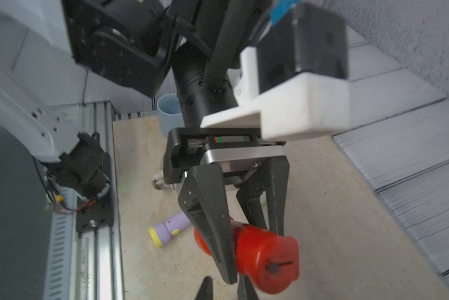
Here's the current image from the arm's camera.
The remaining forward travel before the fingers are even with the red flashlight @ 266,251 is 1.9 centimeters.
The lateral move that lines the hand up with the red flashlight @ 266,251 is 2.3 centimeters to the right.
